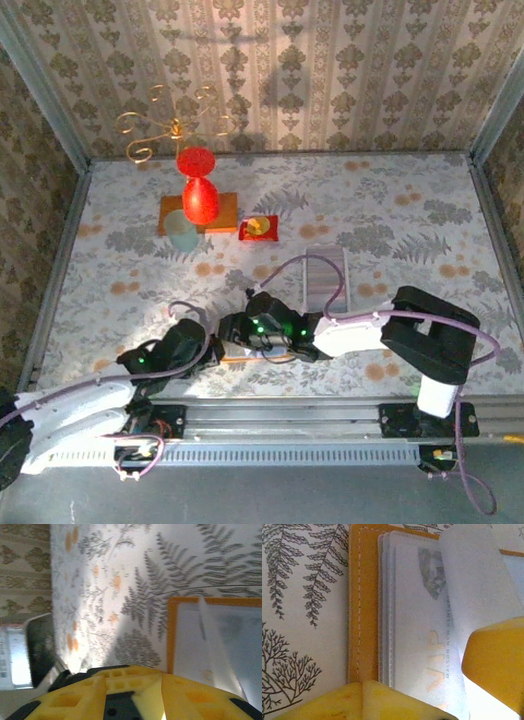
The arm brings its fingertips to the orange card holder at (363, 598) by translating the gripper 0.0 cm right, 3.2 cm up and 1.7 cm forward.
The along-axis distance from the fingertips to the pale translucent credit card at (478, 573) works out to 3.3 cm.
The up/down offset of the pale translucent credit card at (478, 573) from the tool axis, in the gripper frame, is 3.7 cm up.
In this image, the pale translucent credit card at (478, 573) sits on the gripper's right.
